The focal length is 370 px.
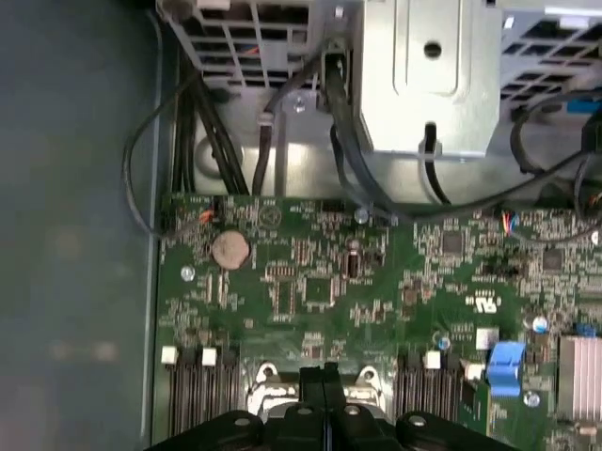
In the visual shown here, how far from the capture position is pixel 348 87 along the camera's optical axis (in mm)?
141

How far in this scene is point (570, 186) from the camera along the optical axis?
0.206 metres

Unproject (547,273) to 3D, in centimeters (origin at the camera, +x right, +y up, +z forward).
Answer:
(14.1, -2.5, 20.9)

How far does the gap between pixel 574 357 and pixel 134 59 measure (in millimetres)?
268

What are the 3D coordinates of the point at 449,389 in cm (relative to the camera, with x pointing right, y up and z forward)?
(8.1, -8.7, 20.1)

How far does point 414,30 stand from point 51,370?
0.164 m

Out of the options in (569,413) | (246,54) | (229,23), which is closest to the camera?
(229,23)

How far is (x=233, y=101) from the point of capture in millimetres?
224

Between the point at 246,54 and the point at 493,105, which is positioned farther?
the point at 246,54

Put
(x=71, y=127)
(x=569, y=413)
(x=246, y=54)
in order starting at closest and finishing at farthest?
(x=71, y=127) < (x=246, y=54) < (x=569, y=413)

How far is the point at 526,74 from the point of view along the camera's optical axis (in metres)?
0.181

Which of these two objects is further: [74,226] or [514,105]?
[514,105]

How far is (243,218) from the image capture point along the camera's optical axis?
8.12 inches

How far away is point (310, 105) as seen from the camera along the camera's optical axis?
0.220m

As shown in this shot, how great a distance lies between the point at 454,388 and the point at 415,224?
92 mm

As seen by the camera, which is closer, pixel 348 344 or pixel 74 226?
pixel 74 226

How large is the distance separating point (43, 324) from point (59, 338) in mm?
11

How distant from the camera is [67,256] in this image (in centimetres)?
12.5

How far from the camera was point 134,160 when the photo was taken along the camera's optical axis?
0.174 meters

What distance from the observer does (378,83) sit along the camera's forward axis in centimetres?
12.6

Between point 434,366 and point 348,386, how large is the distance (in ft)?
0.151

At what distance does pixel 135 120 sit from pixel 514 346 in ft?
0.738

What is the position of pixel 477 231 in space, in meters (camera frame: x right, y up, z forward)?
(0.100, -0.001, 0.209)
